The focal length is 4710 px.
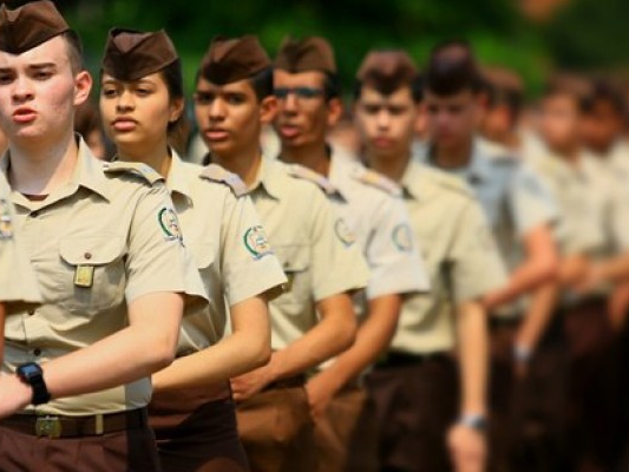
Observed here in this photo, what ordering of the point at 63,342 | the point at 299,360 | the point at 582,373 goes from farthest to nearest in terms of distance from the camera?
the point at 582,373, the point at 299,360, the point at 63,342

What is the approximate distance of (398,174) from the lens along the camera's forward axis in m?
18.6

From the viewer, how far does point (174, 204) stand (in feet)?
44.5

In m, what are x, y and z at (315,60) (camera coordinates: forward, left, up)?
(17.27, 0.00, 0.64)

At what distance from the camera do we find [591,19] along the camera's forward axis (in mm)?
73224

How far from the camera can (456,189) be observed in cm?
1890

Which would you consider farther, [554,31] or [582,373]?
[554,31]

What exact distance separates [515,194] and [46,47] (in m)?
10.3

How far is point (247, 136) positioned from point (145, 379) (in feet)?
10.5

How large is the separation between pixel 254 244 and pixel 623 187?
1448 centimetres

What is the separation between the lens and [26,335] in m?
11.9

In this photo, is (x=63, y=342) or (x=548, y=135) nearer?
(x=63, y=342)

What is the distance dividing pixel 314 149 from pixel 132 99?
308 cm

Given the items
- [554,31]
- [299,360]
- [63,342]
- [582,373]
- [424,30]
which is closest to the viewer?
[63,342]

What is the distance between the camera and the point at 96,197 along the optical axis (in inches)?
471

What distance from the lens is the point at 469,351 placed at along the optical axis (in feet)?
61.3

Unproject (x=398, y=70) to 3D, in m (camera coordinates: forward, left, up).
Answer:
(18.67, -0.33, 0.66)

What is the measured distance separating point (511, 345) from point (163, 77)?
27.4 ft

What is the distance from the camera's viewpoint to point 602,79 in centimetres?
3097

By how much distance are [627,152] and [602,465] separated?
406cm

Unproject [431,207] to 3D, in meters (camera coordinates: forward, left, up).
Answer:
(18.70, -0.46, 0.11)

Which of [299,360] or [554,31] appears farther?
[554,31]

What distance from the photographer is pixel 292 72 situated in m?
17.1
